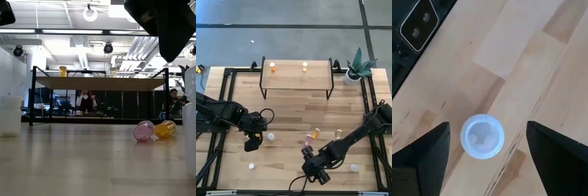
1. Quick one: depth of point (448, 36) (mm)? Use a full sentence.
Point (448, 36) lies at roughly 191 mm from the camera.
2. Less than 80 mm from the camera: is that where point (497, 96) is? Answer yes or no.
No
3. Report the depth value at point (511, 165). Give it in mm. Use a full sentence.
The distance between the lens and point (511, 165) is 179 mm.
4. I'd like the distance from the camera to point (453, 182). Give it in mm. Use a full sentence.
Looking through the camera, point (453, 182) is about 172 mm away.
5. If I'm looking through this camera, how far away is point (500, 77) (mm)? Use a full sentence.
The z-distance from the camera to point (500, 77) is 190 mm.
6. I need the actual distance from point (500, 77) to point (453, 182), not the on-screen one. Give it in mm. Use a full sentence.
The estimated distance from point (453, 182) to point (500, 77) is 117 mm.
